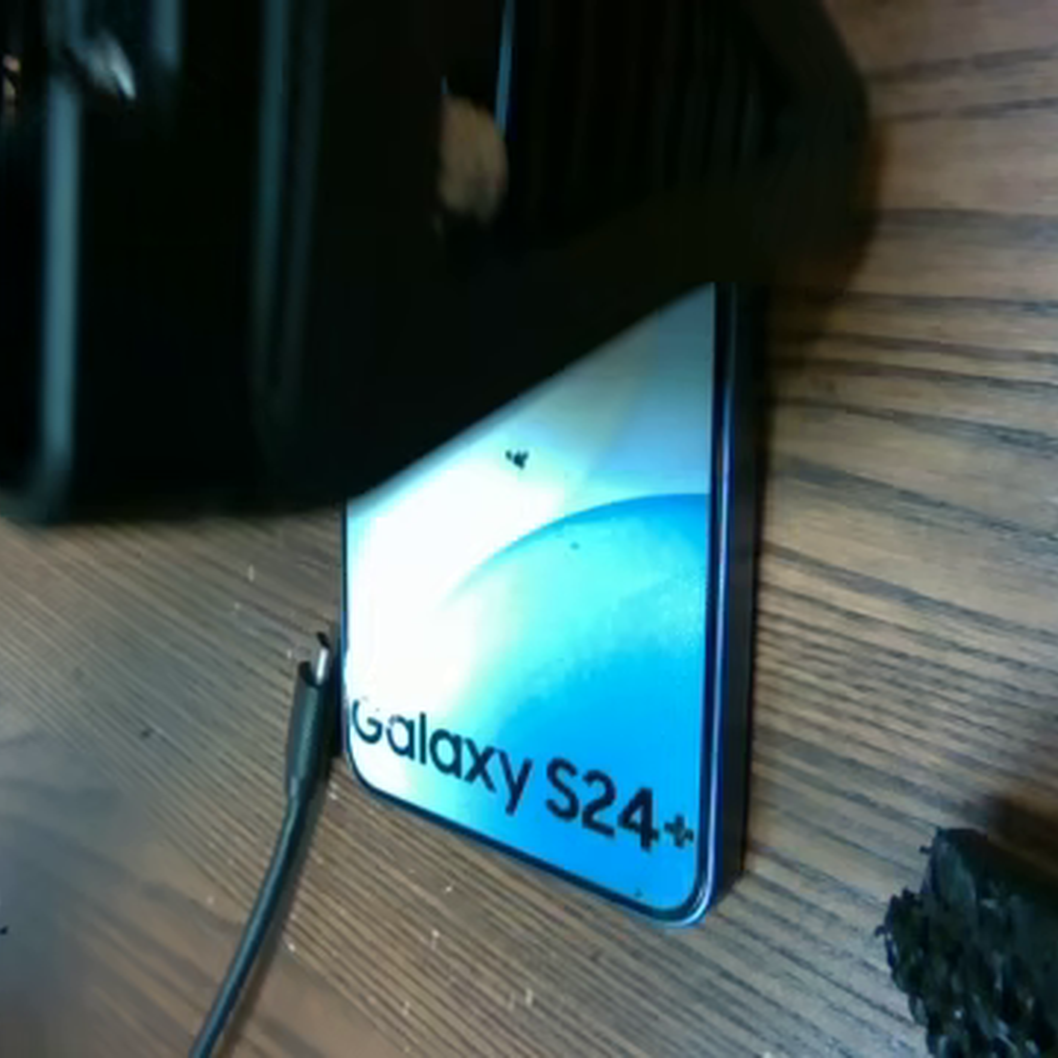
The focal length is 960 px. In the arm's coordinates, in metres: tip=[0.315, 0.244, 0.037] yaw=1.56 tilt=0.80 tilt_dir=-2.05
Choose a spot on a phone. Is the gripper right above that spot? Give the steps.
Phone: at (551, 553)
Going straight down, the gripper lands at: (670, 773)
Error right in the picture ≈ -0.020 m
Error up in the picture ≈ 0.027 m
Picture right, in the arm's axes = (cos(yaw), sin(yaw)) = (cos(1.56), sin(1.56)) = (0.011, 1.000)
Picture up, in the arm's axes = (-sin(yaw), cos(yaw)) = (-1.000, 0.011)
Move = error right × picture right + error up × picture up = -0.020 × (0.011, 1.000) + 0.027 × (-1.000, 0.011) = (-0.027, -0.020) m
Goal = tip + move = (0.315, 0.244) + (-0.027, -0.020) = (0.288, 0.224) m
Length of the move = √((-0.027)² + (-0.020)²) = 0.034 m
Lined up (within 0.02 m)? 0.034 ≥ 0.02, so no
